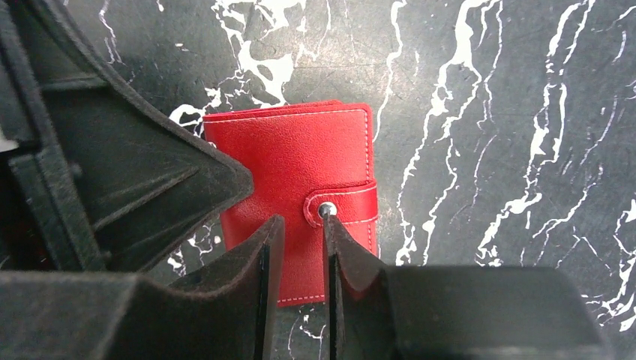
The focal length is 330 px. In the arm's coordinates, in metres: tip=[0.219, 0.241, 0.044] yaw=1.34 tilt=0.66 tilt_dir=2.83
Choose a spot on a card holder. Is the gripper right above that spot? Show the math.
Card holder: at (300, 161)
Going straight down, the gripper lands at: (300, 211)
Offset right in the picture ≈ 0.000 m
Offset up in the picture ≈ 0.026 m
Picture right, in the arm's axes = (cos(yaw), sin(yaw)) = (cos(1.34), sin(1.34)) = (0.229, 0.973)
Picture up, in the arm's axes = (-sin(yaw), cos(yaw)) = (-0.973, 0.229)
Move = offset right × picture right + offset up × picture up = 0.000 × (0.229, 0.973) + 0.026 × (-0.973, 0.229) = (-0.025, 0.006) m
Goal = tip + move = (0.219, 0.241) + (-0.025, 0.006) = (0.194, 0.247) m
Distance to move = √((-0.025)² + 0.006²) = 0.026 m
Lined up (within 0.02 m)? 0.026 ≥ 0.02, so no
